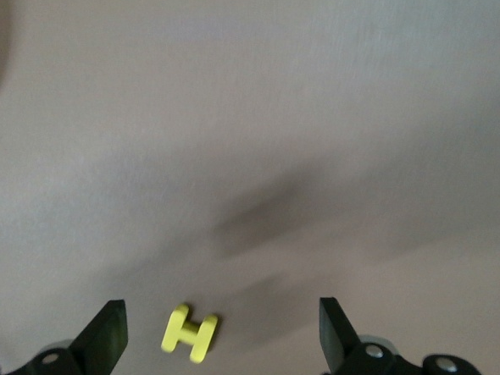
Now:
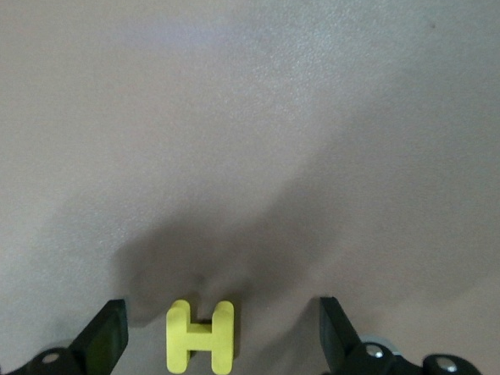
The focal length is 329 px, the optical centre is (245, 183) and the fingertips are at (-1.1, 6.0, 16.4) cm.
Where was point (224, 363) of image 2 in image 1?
[200, 354]
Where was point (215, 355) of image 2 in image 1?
[195, 348]
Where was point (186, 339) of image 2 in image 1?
[180, 332]
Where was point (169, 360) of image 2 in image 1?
[164, 341]
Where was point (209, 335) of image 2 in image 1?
[194, 335]
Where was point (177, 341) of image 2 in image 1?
[172, 331]
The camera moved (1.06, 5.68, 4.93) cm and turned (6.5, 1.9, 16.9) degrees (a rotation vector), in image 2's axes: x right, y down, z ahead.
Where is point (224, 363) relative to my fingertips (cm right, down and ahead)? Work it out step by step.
Match in image 1: (200, 354)
Lens distortion: small
Corrected for the turn = (200, 354) rotated by (-6.5, -1.9, -16.9) degrees = (247, 413)
Parallax in y = 413 − 363 = 50 px
Pixels from centre = 413 − 183 = 230 px
Depth = (focal length × move down − pixels from centre × move ahead) / parallax = (329 × 5.68 − 230 × 4.93) / 50 = (1868.72 − 1133.9) / 50 = 734.82 / 50 = 14.7 cm
Right of the camera = (x − centre x) × depth / focal length = (224 − 245) × 14.7 / 329 = -0.9 cm
Down from the camera = (y − centre y) × depth / focal length = (363 − 183) × 14.7 / 329 = 8.0 cm
Offset = (right, down, depth) − fingertips = (-0.9, 8.0, 14.7) − (-1.1, 6.0, 16.4) = (0.2, 2.0, -1.7) cm
Between the fingers? no
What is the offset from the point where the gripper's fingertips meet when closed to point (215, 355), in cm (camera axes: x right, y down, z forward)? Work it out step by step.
Match in image 1: (195, 348)
Lens distortion: small
Corrected for the turn = (195, 348) rotated by (-6.5, -1.9, -16.9) degrees = (240, 408)
Parallax in y = 408 − 355 = 53 px
Pixels from centre = 408 − 183 = 225 px
Depth = (focal length × move down − pixels from centre × move ahead) / parallax = (329 × 5.68 − 225 × 4.93) / 53 = (1868.72 − 1109.25) / 53 = 759.47 / 53 = 14.3 cm
Right of the camera = (x − centre x) × depth / focal length = (215 − 245) × 14.3 / 329 = -1.3 cm
Down from the camera = (y − centre y) × depth / focal length = (355 − 183) × 14.3 / 329 = 7.5 cm
Offset = (right, down, depth) − fingertips = (-1.3, 7.5, 14.3) − (-1.1, 6.0, 16.4) = (-0.2, 1.5, -2.1) cm
Between the fingers? maybe
